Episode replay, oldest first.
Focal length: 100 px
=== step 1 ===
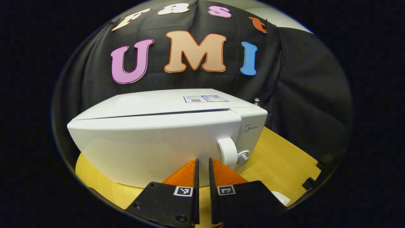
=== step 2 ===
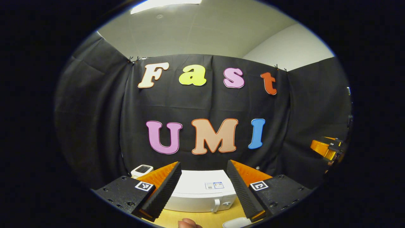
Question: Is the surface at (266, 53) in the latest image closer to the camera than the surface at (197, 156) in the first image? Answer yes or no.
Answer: No

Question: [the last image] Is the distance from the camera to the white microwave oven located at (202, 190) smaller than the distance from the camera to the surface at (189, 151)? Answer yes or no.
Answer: Yes

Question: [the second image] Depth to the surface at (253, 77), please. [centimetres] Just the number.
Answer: 76.3

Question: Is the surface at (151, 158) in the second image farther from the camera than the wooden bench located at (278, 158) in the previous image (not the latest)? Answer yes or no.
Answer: Yes

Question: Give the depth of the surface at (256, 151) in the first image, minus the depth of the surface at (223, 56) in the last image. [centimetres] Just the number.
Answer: -46.7

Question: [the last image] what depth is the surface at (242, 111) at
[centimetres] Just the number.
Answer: 73.7

